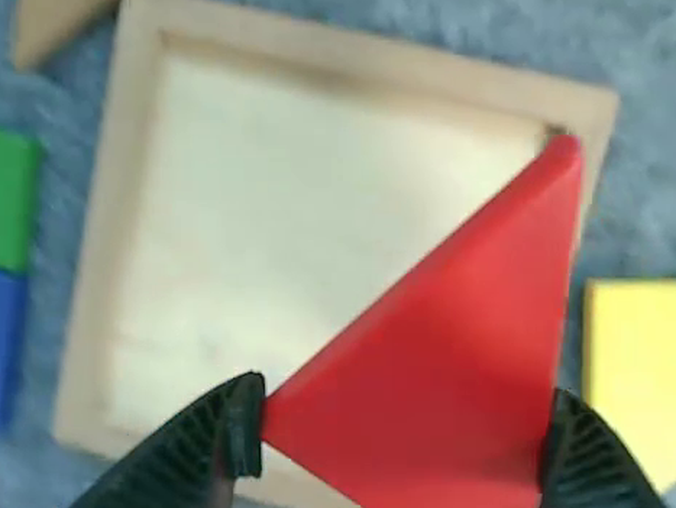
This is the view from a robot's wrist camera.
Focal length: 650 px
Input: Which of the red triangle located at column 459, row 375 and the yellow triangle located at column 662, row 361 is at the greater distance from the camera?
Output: the yellow triangle
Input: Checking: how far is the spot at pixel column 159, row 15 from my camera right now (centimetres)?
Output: 16.4 centimetres
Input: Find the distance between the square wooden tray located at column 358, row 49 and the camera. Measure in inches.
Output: 6.3 inches
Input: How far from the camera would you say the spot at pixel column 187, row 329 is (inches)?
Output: 6.9 inches
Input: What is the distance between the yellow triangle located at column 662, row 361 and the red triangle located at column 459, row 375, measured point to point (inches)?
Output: 3.1 inches
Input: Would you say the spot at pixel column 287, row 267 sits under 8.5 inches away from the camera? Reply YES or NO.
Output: YES
